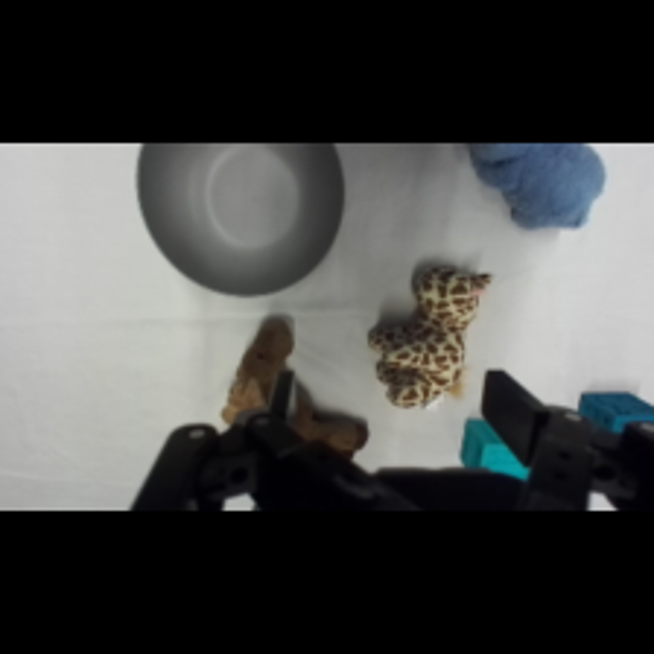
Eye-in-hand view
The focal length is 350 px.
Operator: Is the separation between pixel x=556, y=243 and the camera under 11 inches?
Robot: No.
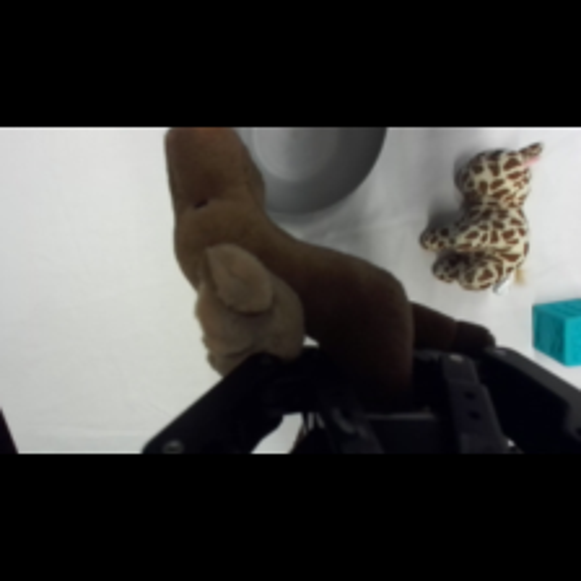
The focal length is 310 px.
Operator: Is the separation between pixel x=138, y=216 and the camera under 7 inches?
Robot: No.
